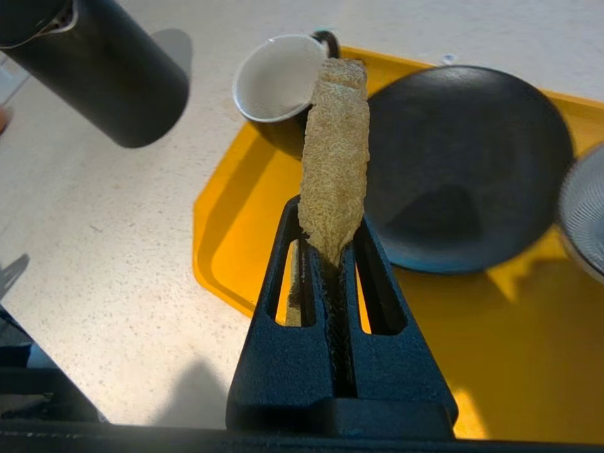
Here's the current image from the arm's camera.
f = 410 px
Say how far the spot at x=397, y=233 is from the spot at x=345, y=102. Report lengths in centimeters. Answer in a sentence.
From the spot at x=397, y=233 to the spot at x=345, y=102 it is 25.9 cm.
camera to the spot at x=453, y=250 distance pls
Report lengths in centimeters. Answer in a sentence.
The depth at the spot at x=453, y=250 is 33.2 cm.
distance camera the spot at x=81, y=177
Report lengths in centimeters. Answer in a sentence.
The z-distance from the camera to the spot at x=81, y=177 is 52.9 cm.
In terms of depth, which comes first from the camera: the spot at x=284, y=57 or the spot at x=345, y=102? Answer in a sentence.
Between the spot at x=284, y=57 and the spot at x=345, y=102, the lens is nearest to the spot at x=345, y=102.
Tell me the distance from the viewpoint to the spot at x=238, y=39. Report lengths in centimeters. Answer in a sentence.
Along the camera's viewing axis, the spot at x=238, y=39 is 51.7 cm out.
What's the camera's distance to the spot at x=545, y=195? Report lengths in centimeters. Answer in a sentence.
Relative to the camera, the spot at x=545, y=195 sits at a depth of 32.1 cm.
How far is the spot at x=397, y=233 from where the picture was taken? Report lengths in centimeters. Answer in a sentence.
Relative to the camera, the spot at x=397, y=233 sits at a depth of 35.3 cm.
